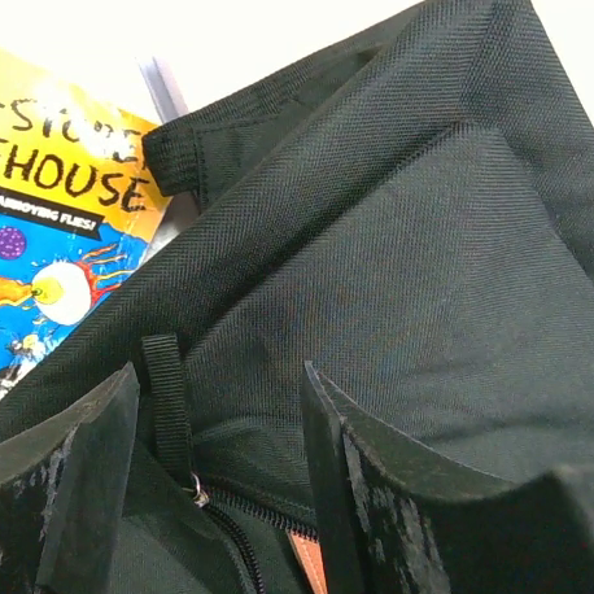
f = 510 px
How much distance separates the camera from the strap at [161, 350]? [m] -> around 0.150 m
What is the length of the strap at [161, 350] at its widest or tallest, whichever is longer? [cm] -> around 4.7 cm
